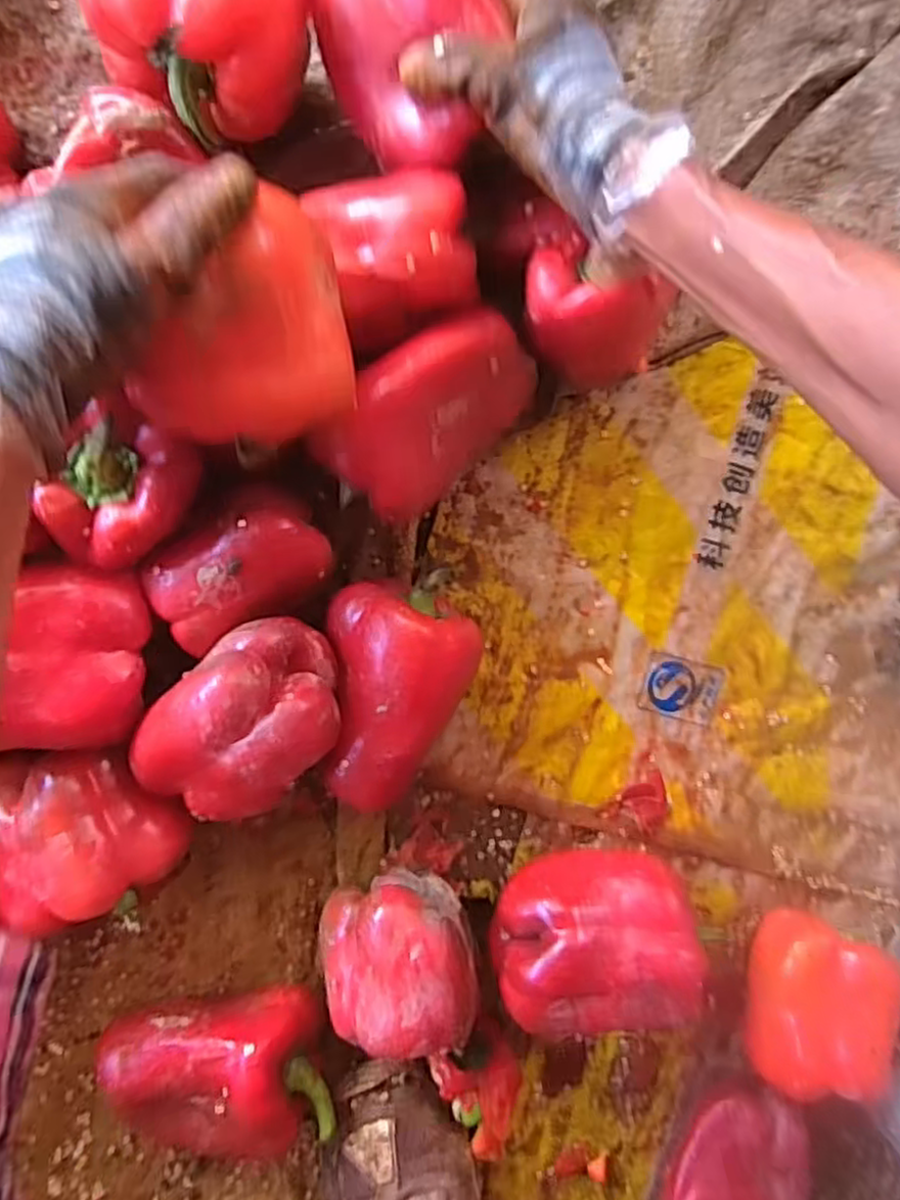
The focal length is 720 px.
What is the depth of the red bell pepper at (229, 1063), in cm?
43.3
